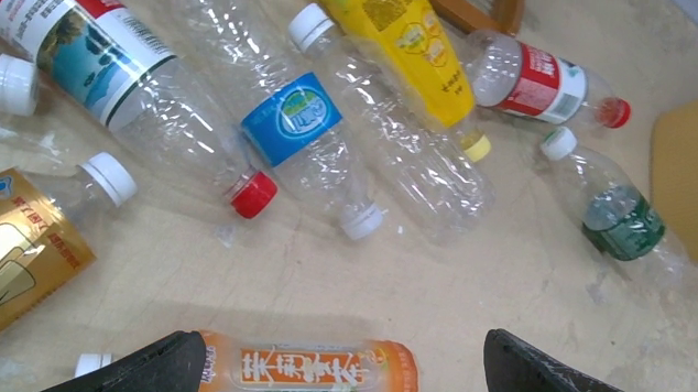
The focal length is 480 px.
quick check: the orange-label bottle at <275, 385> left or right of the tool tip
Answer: Left, I think.
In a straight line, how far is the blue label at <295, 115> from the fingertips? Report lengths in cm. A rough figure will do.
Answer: Approximately 21 centimeters.
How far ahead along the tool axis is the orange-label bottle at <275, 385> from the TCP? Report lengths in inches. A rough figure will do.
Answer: Around 2 inches forward.
